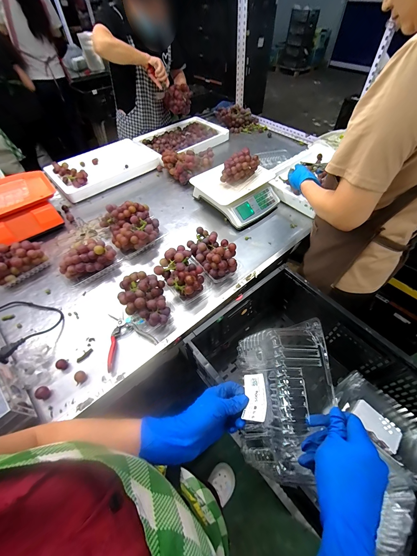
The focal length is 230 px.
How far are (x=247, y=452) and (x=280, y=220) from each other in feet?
2.470

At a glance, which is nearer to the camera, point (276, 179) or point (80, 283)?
point (80, 283)

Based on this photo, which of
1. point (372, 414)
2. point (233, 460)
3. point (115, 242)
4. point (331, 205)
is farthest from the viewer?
point (233, 460)

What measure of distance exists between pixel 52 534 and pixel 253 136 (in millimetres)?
1545

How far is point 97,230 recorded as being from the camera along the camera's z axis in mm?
866

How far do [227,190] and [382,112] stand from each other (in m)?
0.531

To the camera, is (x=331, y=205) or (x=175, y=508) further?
(x=331, y=205)

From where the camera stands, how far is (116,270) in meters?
0.743

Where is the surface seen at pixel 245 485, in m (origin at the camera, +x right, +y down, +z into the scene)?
(0.167, 0.927, 1.044)

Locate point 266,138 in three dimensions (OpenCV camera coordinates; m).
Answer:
(0.318, -0.765, 1.284)

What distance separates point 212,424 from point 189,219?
2.388ft

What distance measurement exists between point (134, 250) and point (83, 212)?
0.391 meters

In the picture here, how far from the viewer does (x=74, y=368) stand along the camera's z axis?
568 mm

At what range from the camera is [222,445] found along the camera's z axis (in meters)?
1.102

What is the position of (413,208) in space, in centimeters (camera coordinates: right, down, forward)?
(46.0, -15.6, 52.4)

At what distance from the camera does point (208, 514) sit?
44.9 centimetres

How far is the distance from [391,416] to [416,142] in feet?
2.247

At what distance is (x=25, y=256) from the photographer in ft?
2.330

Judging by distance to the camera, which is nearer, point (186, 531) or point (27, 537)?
point (27, 537)

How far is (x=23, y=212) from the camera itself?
2.577 ft

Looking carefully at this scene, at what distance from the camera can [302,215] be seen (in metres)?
0.910

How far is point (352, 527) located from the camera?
0.673 feet

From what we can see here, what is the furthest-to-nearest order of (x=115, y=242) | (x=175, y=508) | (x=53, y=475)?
1. (x=115, y=242)
2. (x=175, y=508)
3. (x=53, y=475)
